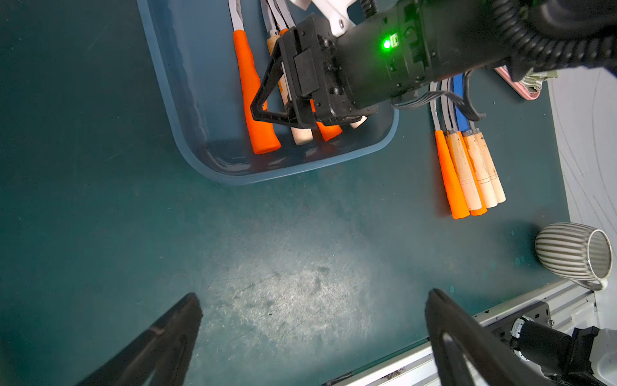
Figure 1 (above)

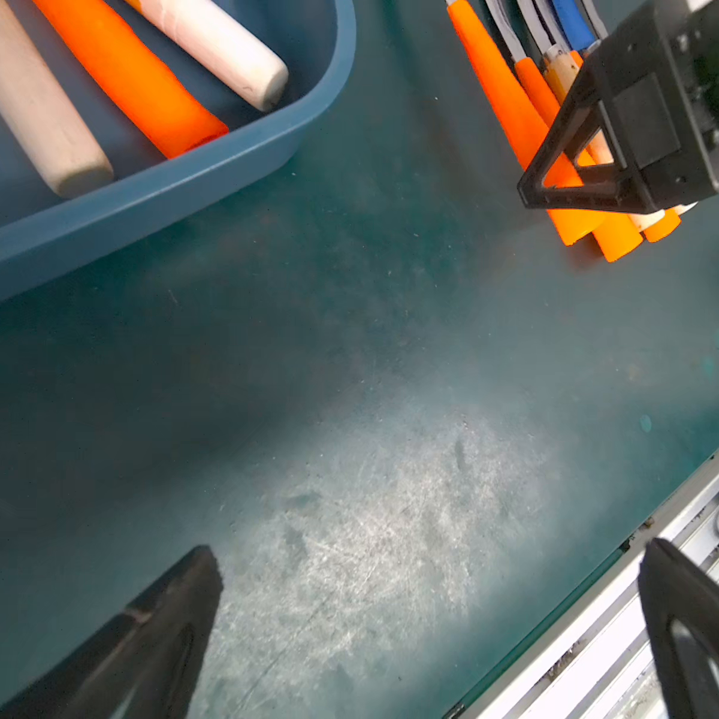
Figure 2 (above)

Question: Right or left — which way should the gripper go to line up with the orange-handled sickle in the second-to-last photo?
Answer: right

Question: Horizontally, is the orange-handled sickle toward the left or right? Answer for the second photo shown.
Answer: left

